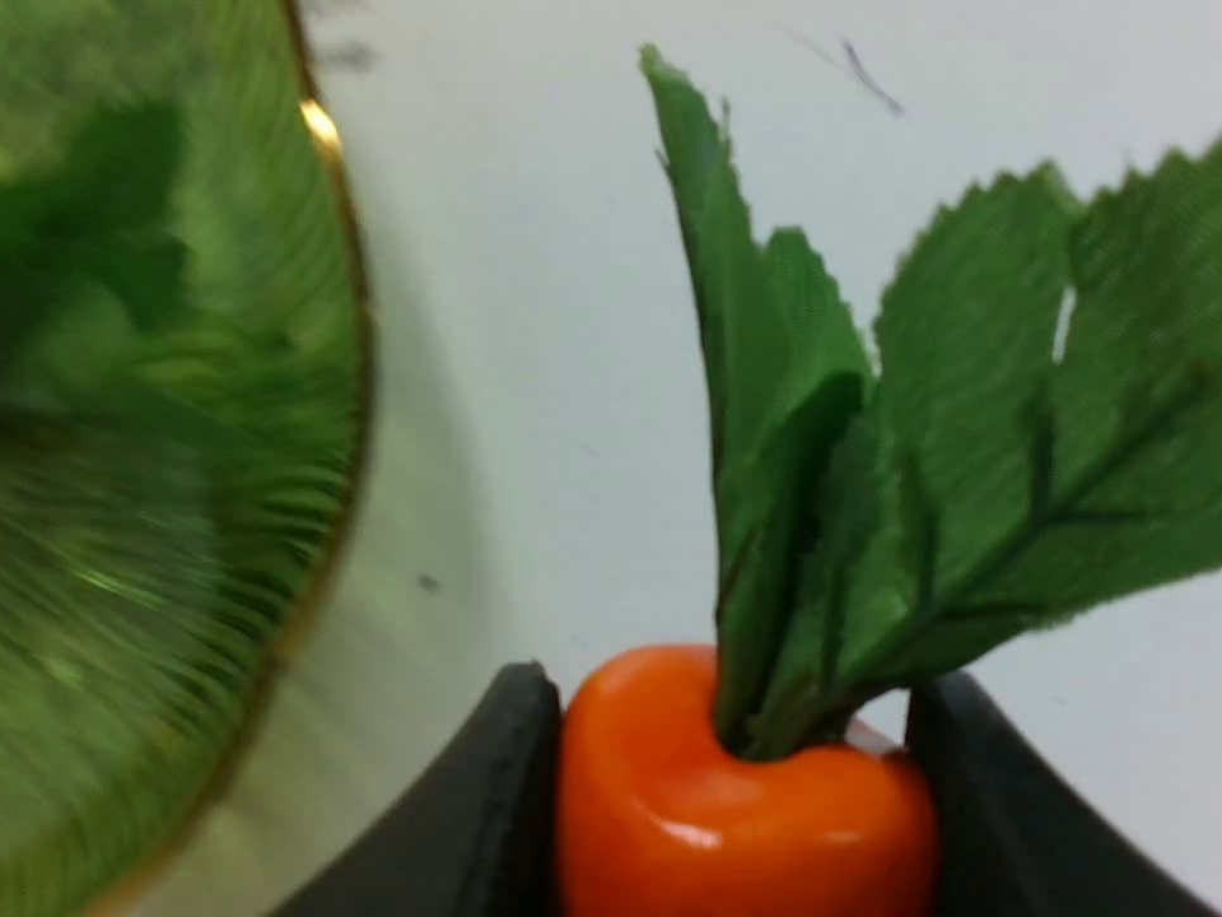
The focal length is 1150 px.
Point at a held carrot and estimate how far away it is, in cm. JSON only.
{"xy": [738, 841], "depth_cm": 8.4}
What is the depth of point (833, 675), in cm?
8.7
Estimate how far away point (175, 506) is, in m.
0.21
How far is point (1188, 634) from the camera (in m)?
0.24
